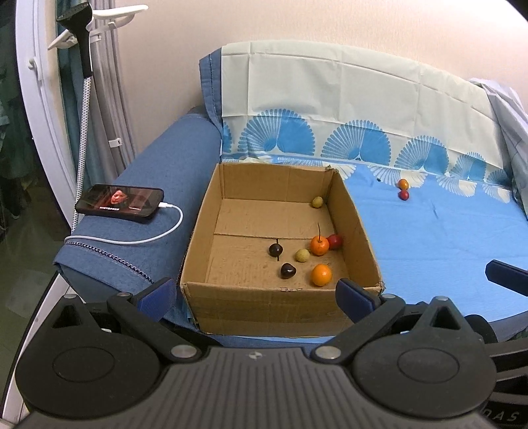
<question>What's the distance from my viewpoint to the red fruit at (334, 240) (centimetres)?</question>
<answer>~47.8 centimetres.</answer>
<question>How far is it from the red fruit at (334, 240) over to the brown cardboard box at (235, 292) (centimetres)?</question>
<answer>~25.9 centimetres.</answer>
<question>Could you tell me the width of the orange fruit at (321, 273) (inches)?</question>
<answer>~1.5 inches.</answer>
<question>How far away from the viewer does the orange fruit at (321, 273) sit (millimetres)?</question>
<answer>~400 millimetres.</answer>
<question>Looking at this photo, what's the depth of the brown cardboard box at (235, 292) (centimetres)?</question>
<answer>~30.2 centimetres.</answer>
